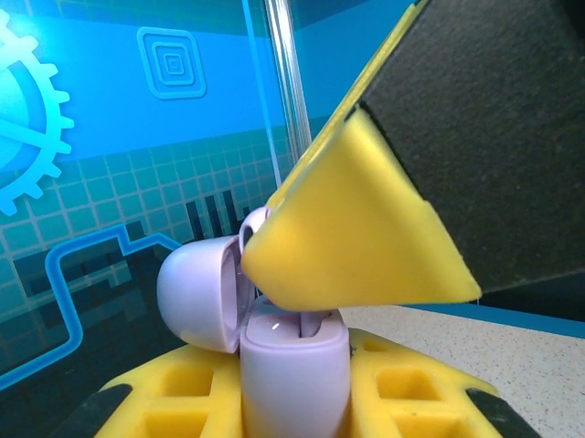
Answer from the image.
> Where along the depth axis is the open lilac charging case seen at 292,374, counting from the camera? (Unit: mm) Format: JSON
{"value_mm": 55}
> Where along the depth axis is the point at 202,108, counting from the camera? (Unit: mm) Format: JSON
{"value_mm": 660}
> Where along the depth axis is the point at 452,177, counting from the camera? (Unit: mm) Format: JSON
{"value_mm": 50}
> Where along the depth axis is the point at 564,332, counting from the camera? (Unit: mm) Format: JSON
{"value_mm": 568}
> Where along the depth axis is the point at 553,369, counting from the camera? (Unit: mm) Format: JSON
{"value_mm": 492}
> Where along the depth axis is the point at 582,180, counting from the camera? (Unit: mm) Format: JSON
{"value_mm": 49}
